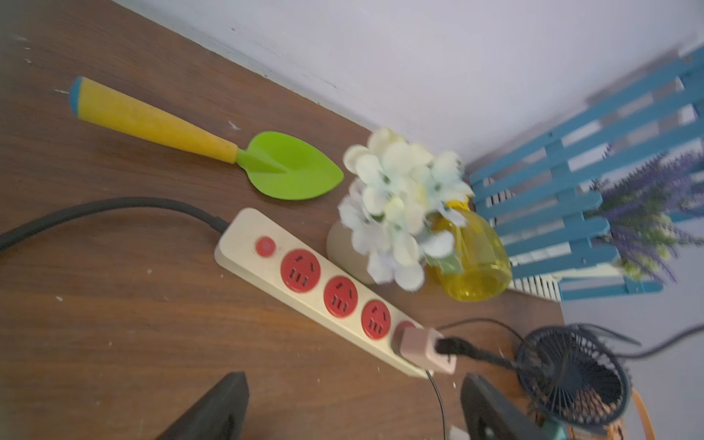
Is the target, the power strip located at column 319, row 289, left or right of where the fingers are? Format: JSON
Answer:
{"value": "left"}
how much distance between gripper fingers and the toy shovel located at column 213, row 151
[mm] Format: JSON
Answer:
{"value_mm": 220}
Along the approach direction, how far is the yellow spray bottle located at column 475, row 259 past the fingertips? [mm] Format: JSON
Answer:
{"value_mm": 198}
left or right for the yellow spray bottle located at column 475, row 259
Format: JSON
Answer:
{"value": "right"}
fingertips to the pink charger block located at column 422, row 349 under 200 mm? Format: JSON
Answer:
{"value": true}
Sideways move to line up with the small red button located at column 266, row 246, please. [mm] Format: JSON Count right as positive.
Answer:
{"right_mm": -76}
